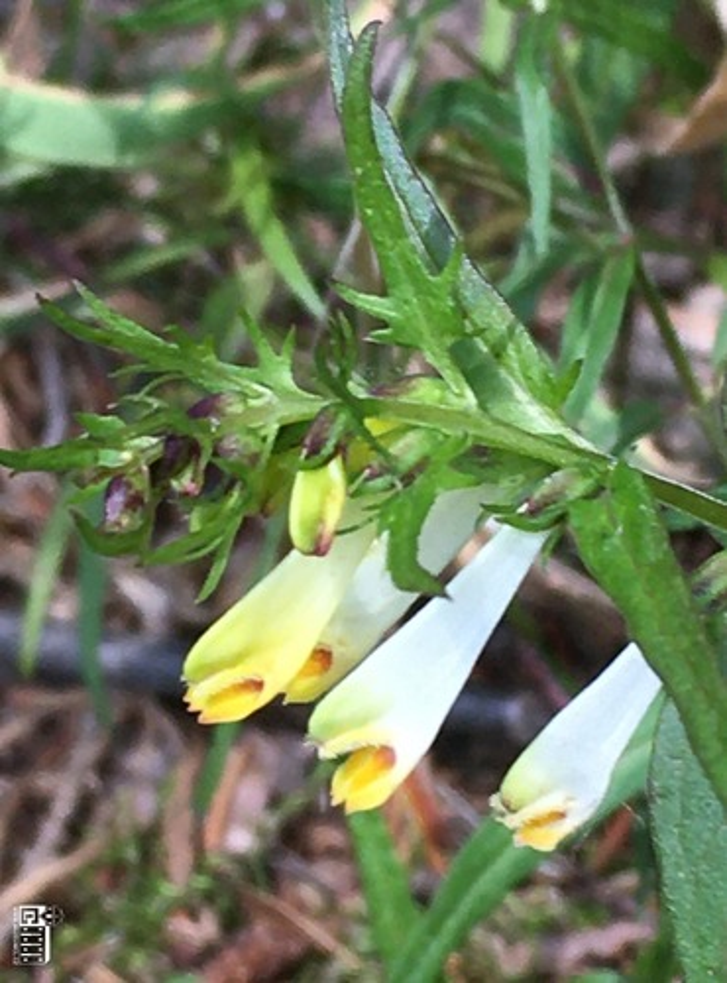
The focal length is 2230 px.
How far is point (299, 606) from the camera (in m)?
0.105
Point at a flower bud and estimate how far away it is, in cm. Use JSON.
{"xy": [317, 506], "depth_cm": 9.8}
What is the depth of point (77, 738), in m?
0.209
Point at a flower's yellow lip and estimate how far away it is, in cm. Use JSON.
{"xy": [224, 698], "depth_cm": 10.4}
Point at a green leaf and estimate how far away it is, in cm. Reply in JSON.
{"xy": [535, 126], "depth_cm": 14.4}
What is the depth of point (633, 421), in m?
0.167
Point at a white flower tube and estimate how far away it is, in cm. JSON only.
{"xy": [417, 677], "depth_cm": 10.9}
